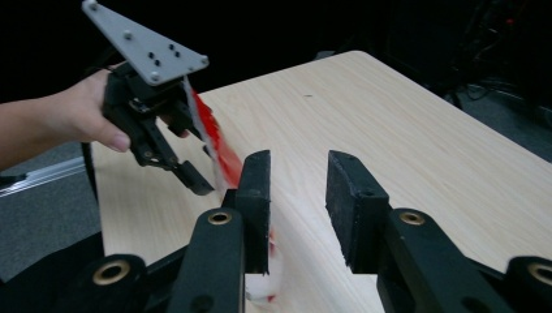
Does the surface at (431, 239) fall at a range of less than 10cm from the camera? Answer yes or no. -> Yes.
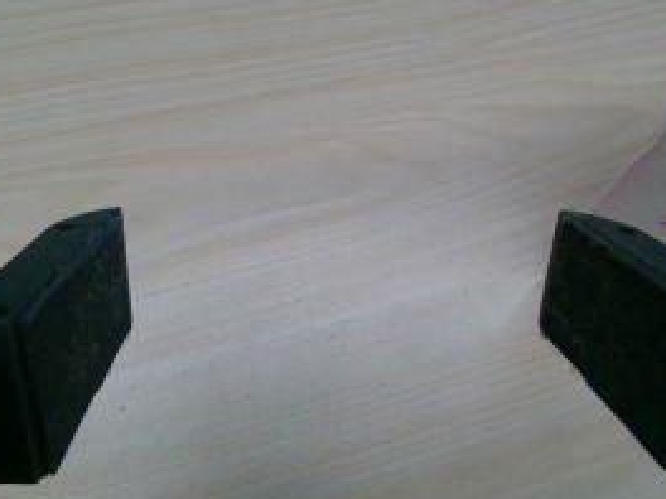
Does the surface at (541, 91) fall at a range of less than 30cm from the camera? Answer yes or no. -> Yes.
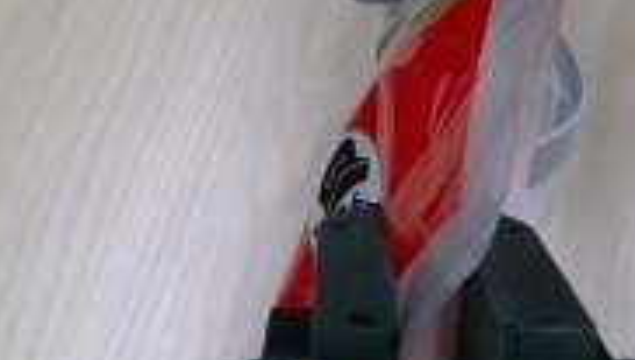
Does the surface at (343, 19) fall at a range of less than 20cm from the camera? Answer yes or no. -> No.
